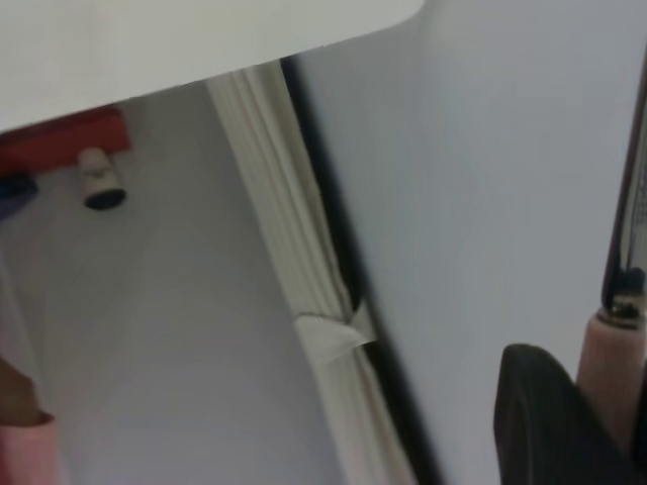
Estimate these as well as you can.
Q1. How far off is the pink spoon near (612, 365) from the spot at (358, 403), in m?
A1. 1.136

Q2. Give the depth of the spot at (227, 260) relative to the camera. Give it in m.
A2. 1.442

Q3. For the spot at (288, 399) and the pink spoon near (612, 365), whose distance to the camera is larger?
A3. spot at (288, 399)

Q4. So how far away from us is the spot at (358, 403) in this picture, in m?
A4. 1.214

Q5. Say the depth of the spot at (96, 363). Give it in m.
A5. 1.376

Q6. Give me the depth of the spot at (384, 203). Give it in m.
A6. 1.006

